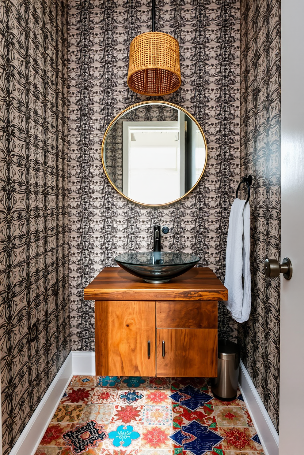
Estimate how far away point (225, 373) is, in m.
1.816
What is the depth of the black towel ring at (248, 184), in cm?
177.5
